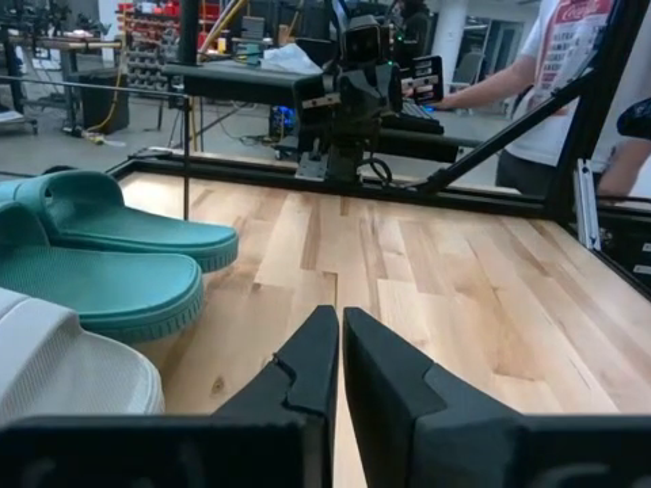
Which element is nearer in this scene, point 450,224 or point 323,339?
point 323,339

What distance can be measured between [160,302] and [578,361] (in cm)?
38.2

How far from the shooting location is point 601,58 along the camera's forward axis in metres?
0.670

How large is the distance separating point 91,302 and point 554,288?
0.518 m

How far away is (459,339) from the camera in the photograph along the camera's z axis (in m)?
0.431

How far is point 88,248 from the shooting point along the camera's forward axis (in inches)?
13.87

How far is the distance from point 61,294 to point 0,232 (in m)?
0.073

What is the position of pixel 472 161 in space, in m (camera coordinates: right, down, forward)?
(0.256, -0.143, 0.783)

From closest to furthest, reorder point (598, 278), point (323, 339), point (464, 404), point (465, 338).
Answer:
point (464, 404)
point (323, 339)
point (465, 338)
point (598, 278)

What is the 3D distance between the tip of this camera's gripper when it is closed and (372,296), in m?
0.378

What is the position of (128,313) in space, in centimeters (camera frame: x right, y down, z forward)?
(-13.0, 4.6, 28.1)

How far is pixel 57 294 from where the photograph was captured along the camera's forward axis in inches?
11.23

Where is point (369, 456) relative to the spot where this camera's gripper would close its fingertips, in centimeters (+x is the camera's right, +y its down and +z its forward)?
(0.4, 1.8, -3.0)

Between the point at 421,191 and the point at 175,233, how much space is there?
20.09 inches

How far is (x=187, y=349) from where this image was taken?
13.77 inches

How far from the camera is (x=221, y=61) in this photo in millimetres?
1239

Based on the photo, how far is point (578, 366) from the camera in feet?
1.378

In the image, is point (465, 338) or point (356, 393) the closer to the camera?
point (356, 393)

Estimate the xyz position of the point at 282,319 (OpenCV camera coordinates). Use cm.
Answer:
(-4.1, 7.2, 41.8)

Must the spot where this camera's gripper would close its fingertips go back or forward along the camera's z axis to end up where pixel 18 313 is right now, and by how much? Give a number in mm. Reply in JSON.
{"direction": "forward", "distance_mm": 92}

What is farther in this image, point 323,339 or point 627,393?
point 627,393

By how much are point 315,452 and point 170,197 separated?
2.291ft

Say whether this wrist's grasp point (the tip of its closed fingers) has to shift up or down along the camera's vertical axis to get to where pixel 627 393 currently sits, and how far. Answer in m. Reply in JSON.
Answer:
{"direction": "down", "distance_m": 0.111}

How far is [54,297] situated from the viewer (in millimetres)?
281

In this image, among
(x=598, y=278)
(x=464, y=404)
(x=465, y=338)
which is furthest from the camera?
(x=598, y=278)

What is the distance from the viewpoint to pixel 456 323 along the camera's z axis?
45.8cm

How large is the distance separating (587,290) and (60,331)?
1.895 feet
